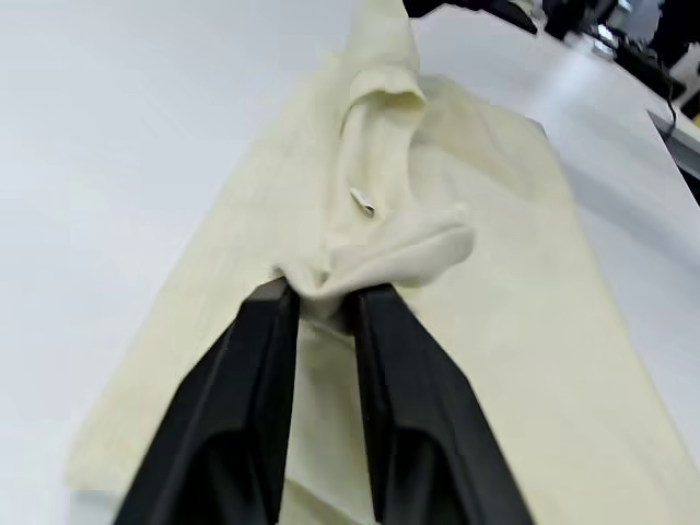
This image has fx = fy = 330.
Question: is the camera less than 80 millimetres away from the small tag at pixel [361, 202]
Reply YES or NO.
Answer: NO.

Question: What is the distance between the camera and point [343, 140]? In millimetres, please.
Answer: 204 millimetres.

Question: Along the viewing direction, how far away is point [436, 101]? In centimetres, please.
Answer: 28.5 centimetres.

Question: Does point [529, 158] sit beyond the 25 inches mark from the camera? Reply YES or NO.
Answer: NO.

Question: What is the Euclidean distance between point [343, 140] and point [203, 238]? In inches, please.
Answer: 4.2 inches.

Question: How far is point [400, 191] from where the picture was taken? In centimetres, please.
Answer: 19.5 centimetres.

